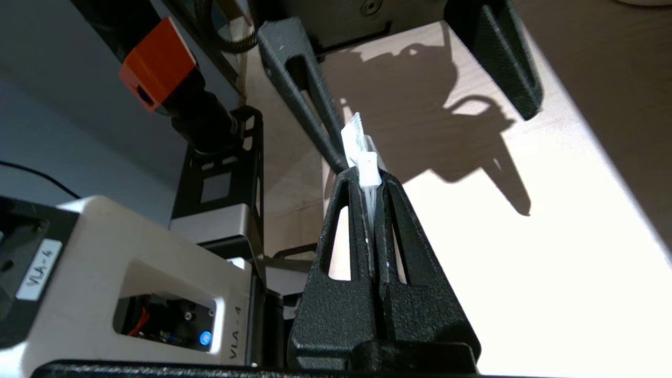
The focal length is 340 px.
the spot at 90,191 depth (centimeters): 114.3
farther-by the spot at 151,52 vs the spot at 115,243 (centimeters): 17.2
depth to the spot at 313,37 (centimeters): 17.0
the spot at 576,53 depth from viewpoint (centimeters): 26.3
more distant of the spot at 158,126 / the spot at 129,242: spot at 158,126
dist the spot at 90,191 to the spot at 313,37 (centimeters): 127.8
